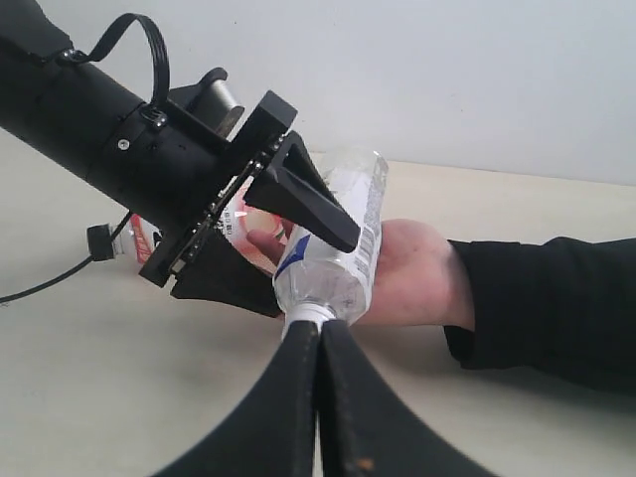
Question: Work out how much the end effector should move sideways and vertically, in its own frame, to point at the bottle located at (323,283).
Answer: You'd move 0.003 metres right and 0.028 metres down.

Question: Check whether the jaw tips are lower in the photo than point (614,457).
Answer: No.

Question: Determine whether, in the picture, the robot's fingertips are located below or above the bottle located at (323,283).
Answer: The robot's fingertips appear below the bottle located at (323,283) in the picture.

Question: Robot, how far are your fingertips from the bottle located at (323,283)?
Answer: Looks like 0.097 metres.

